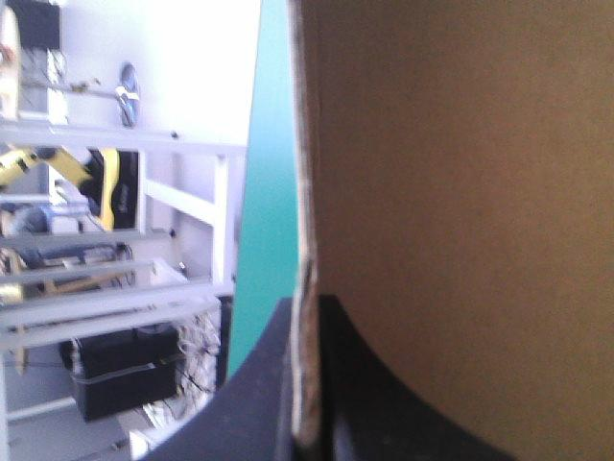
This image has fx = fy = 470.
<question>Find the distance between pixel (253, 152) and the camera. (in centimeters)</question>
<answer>49.2 cm</answer>
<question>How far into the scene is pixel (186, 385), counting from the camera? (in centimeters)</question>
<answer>216.1 cm</answer>
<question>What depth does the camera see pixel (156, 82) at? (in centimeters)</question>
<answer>253.1 cm</answer>
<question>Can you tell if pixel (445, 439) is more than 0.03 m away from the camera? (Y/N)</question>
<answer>Y</answer>
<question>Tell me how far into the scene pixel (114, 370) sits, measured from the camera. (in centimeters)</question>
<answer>195.2 cm</answer>
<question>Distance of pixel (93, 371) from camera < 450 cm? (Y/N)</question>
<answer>Y</answer>
